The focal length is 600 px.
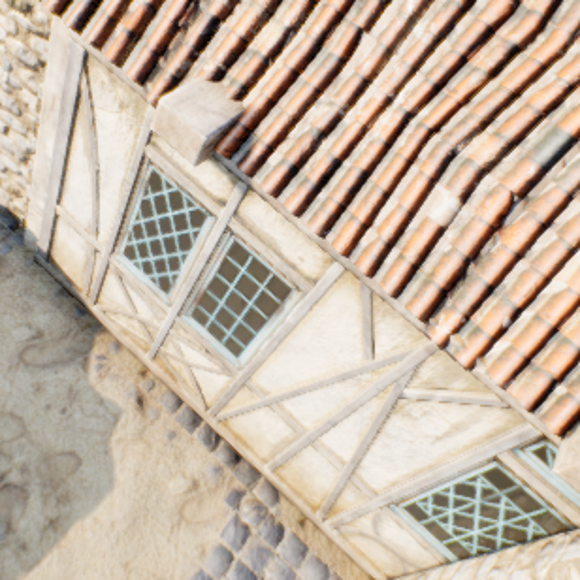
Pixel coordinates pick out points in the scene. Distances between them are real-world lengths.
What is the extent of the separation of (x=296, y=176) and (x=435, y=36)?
1.14m

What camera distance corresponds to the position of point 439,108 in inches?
137

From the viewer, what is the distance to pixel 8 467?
5003mm

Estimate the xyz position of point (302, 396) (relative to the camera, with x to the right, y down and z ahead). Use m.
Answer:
(0.07, 0.80, 4.84)

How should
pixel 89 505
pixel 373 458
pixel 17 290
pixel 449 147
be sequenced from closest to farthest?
pixel 449 147
pixel 373 458
pixel 89 505
pixel 17 290

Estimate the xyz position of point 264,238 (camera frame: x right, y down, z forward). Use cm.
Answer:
(-18, -36, 399)

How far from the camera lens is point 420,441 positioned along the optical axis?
438 cm

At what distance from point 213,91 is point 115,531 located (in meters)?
3.68

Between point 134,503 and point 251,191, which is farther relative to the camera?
point 134,503

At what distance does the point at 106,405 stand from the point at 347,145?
3.47 meters

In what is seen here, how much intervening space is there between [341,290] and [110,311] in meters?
2.76

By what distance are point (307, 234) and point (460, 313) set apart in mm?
984

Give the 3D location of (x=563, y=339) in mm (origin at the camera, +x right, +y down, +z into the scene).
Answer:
(1497, 249, 3524)

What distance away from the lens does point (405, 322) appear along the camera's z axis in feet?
12.4

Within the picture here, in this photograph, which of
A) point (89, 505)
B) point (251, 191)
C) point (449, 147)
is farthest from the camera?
point (89, 505)

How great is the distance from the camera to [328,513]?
570 cm

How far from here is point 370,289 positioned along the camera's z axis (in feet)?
12.1

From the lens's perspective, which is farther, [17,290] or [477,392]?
[17,290]

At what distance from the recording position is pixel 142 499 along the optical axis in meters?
5.33

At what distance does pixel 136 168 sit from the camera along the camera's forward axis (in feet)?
13.8

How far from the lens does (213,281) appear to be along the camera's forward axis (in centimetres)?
458

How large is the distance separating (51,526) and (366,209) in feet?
11.9

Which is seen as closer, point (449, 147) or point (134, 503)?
point (449, 147)
